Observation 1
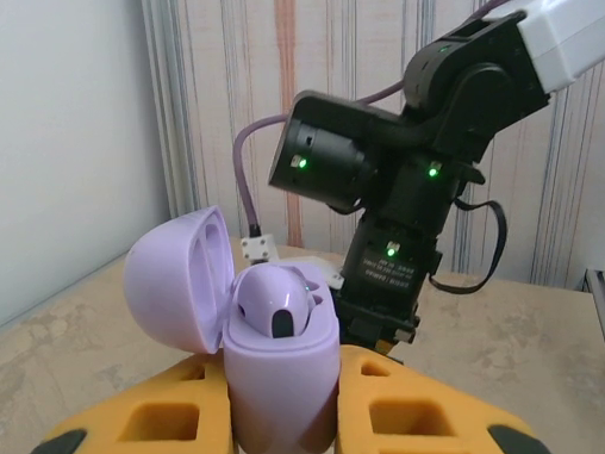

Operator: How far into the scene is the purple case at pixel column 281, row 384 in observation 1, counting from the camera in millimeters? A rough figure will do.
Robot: I'd say 72 mm.
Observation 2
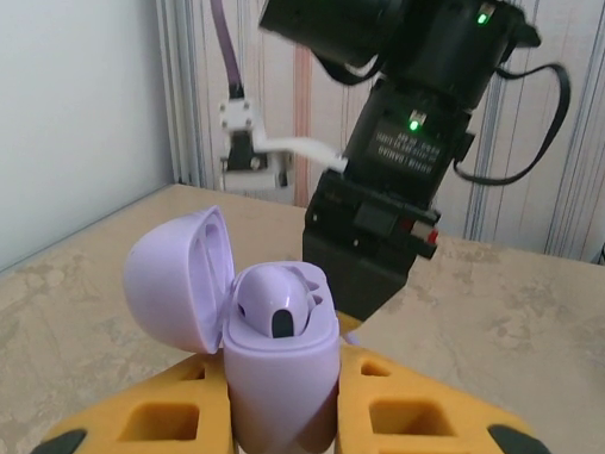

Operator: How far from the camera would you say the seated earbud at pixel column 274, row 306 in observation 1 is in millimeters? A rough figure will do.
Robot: 75 mm or so.
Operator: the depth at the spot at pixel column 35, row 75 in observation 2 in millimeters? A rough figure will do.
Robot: The spot at pixel column 35, row 75 in observation 2 sits about 659 mm away.
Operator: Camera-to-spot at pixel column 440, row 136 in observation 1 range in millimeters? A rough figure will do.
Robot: The spot at pixel column 440, row 136 in observation 1 sits about 279 mm away.
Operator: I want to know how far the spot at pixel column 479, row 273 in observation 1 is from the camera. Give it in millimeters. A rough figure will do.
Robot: I'd say 774 mm.
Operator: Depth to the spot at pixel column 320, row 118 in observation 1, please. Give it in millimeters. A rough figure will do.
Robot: Maybe 293 mm.
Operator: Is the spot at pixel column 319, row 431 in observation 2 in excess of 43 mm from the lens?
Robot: Yes.
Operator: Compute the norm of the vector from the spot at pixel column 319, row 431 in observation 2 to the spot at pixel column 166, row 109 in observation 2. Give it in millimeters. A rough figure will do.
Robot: Around 951 mm, point to point.
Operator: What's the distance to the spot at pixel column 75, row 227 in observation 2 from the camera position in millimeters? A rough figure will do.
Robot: I'd estimate 796 mm.
